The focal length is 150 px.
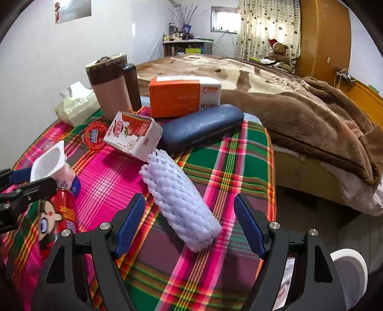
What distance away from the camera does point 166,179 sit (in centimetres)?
13.3

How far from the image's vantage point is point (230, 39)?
173.5cm

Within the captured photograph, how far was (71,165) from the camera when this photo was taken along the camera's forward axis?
0.619ft

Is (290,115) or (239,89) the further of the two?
(239,89)

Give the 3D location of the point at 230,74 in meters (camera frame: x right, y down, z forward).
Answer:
(0.234, -0.459, 0.689)

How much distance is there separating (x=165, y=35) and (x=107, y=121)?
7.845 feet

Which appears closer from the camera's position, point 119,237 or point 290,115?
point 119,237

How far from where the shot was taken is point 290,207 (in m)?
0.602

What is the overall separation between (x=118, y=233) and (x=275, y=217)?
15.9 centimetres

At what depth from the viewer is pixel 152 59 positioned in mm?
1782

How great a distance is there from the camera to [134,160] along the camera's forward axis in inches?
7.68

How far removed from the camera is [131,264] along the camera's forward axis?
0.334ft

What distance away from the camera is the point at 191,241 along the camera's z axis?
104 millimetres

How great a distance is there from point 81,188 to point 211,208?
16.9cm

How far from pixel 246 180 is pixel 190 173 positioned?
6.9 cm

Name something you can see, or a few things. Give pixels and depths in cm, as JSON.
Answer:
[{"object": "table", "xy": [239, 167], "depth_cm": 18.2}, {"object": "foam sleeve", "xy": [180, 199], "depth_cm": 12.1}]

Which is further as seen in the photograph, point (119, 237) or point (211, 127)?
point (211, 127)

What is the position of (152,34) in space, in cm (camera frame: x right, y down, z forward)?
(-50.7, -178.0, 151.8)
